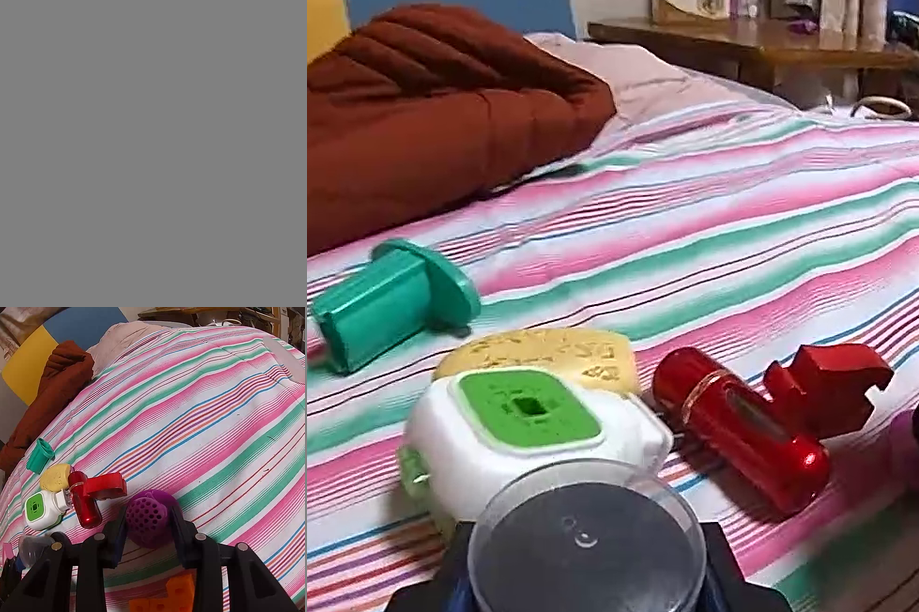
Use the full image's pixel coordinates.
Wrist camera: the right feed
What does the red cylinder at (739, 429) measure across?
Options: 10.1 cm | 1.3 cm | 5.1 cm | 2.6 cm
2.6 cm
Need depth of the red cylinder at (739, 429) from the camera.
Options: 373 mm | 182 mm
182 mm
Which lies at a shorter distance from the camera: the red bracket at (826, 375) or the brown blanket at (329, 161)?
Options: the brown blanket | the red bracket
the red bracket
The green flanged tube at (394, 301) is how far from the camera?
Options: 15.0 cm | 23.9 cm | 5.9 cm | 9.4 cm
23.9 cm
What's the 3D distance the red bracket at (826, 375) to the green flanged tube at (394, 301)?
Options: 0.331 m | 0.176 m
0.176 m
